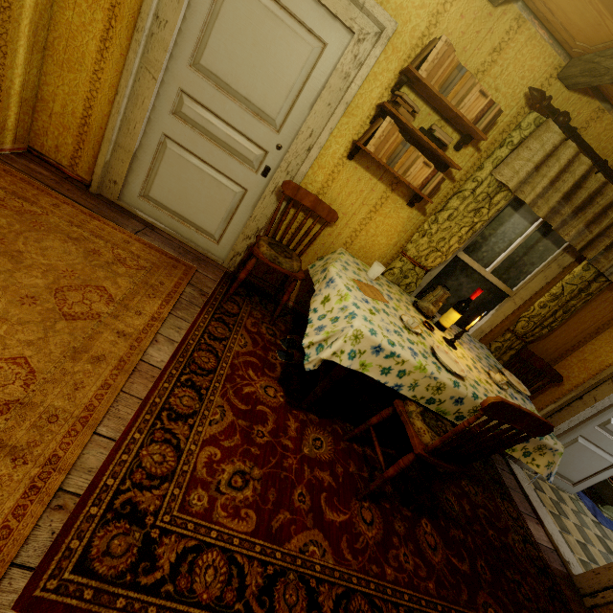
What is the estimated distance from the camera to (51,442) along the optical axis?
1.25 meters

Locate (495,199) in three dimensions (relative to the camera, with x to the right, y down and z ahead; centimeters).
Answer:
(158, -89, 256)

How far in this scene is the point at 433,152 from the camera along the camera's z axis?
8.13 ft

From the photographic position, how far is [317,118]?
8.05 feet

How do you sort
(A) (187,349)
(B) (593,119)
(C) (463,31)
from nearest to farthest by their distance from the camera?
(A) (187,349), (C) (463,31), (B) (593,119)

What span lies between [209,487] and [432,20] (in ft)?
10.6

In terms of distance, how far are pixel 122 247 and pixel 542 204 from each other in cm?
343

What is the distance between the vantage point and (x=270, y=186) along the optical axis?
107 inches

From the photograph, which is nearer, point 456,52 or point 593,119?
point 456,52

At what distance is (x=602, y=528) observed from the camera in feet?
12.4

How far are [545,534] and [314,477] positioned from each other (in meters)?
2.70

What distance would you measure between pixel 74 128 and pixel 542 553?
5.37 metres

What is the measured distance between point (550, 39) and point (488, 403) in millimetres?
2620

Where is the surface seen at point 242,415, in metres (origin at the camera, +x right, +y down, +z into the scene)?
(-0.40, 0.67, 1.90)

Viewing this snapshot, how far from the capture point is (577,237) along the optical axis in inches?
105

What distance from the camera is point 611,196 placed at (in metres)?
2.50

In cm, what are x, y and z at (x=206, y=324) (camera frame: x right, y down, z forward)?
(-76, 13, 232)

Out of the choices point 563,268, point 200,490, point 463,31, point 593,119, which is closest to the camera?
point 200,490

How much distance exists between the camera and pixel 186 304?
2375 mm

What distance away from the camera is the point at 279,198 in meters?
2.78

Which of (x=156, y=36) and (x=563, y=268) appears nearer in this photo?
(x=156, y=36)

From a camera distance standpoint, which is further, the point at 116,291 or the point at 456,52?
the point at 456,52

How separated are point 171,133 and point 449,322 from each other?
9.36 feet
